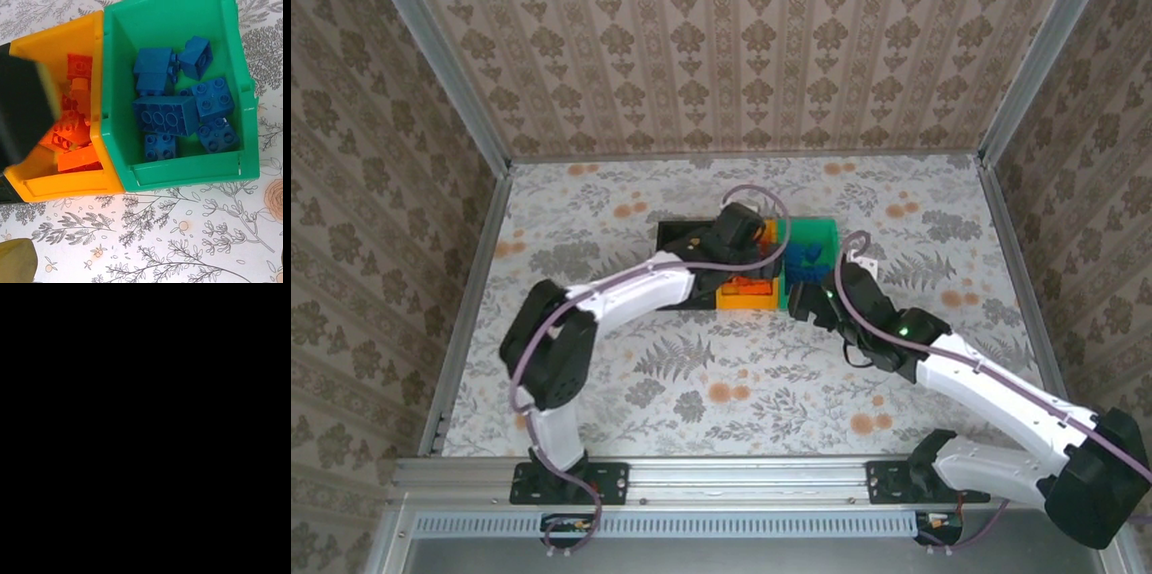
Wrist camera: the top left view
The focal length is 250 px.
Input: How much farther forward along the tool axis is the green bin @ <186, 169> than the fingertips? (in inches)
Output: 4.7 inches
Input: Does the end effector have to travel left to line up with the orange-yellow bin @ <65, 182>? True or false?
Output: true
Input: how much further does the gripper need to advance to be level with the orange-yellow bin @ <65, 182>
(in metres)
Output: 0.144 metres
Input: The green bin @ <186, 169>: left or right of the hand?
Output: right
